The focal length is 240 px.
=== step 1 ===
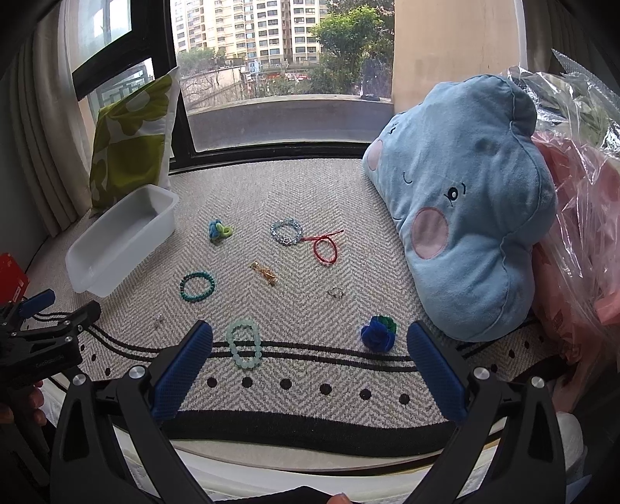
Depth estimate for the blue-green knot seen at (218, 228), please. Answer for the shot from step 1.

41.2cm.

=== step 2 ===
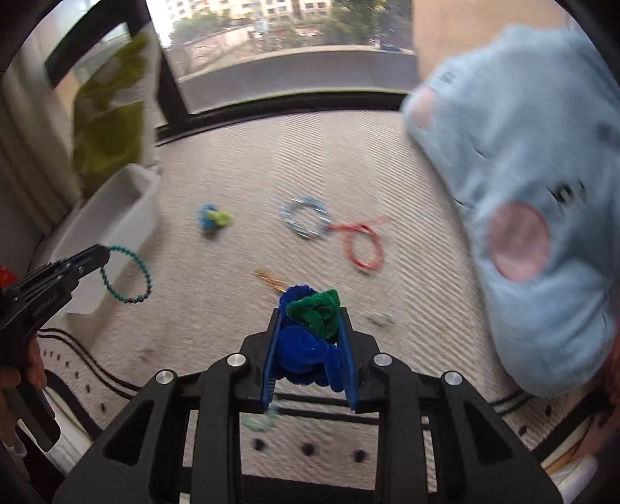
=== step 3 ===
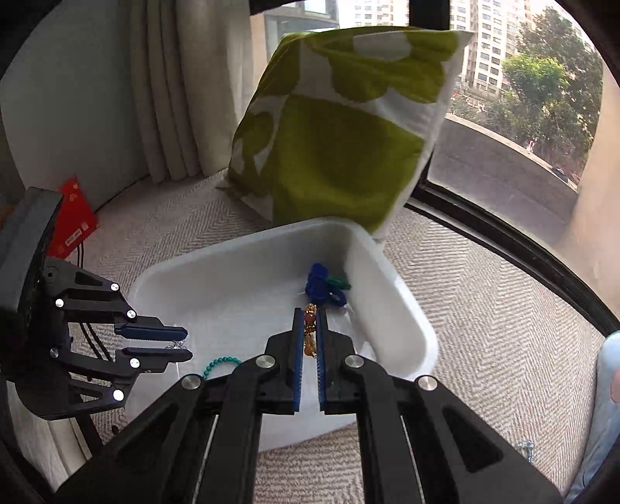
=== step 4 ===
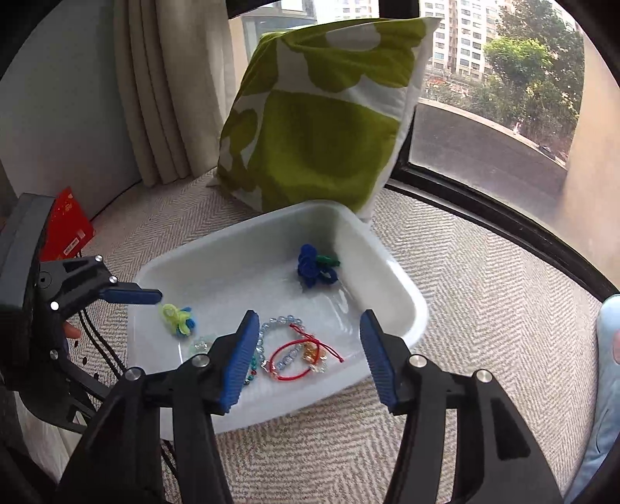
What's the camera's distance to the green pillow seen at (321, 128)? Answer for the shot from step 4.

27.2cm.

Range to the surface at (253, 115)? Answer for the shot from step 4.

33.8cm.

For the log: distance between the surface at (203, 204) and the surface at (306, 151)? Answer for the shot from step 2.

19.4cm.

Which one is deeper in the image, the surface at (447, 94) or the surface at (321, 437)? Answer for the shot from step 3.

The surface at (447, 94).

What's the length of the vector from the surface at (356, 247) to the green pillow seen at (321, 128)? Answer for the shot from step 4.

15.8cm.

